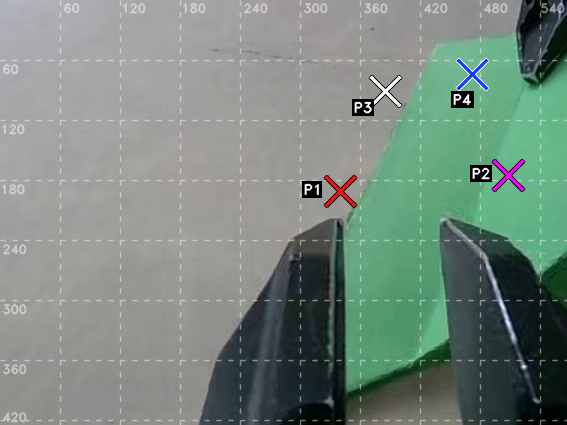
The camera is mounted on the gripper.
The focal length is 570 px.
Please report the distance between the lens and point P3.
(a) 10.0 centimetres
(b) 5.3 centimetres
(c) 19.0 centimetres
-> c
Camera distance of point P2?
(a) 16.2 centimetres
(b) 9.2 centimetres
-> a
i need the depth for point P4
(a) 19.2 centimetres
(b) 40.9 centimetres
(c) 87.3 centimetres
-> a
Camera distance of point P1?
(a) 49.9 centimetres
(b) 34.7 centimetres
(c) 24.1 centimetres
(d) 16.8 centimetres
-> d
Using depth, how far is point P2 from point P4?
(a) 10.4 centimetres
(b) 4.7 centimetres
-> b
